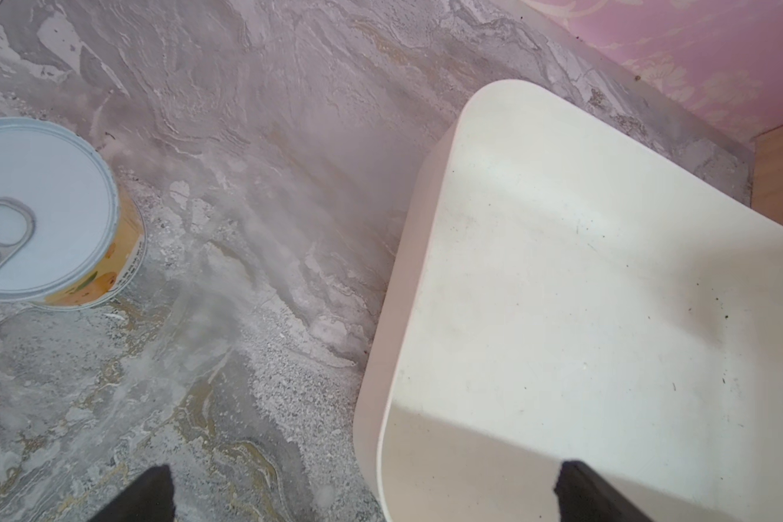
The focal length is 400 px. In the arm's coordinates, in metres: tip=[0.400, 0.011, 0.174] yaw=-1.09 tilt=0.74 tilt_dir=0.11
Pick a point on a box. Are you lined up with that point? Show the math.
Box: at (572, 307)
Where the gripper would land if lowered vertically: (286, 401)
Error right in the image ≈ 0.221 m
Error up in the image ≈ 0.057 m
Image right, in the arm's axes = (cos(yaw), sin(yaw)) = (cos(-1.09), sin(-1.09)) = (0.462, -0.887)
Image up, in the arm's axes = (-sin(yaw), cos(yaw)) = (0.887, 0.462)
Move = error right × image right + error up × image up = 0.221 × (0.462, -0.887) + 0.057 × (0.887, 0.462) = (0.153, -0.170) m
New position = tip + move = (0.400, 0.011) + (0.153, -0.170) = (0.553, -0.159) m
Distance to move = √(0.153² + (-0.170)²) = 0.229 m
Lined up (within 0.02 m)? 0.229 ≥ 0.02, so no
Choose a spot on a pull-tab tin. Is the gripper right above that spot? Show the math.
Pull-tab tin: at (13, 210)
Where the gripper would land if lowered vertically: (286, 401)
Error right in the image ≈ -0.123 m
Error up in the image ≈ 0.084 m
Image right, in the arm's axes = (cos(yaw), sin(yaw)) = (cos(-1.09), sin(-1.09)) = (0.462, -0.887)
Image up, in the arm's axes = (-sin(yaw), cos(yaw)) = (0.887, 0.462)
Move = error right × image right + error up × image up = -0.123 × (0.462, -0.887) + 0.084 × (0.887, 0.462) = (0.018, 0.148) m
New position = tip + move = (0.400, 0.011) + (0.018, 0.148) = (0.418, 0.159) m
Distance to move = √(0.018² + 0.148²) = 0.149 m
Lined up (within 0.02 m)? 0.149 ≥ 0.02, so no
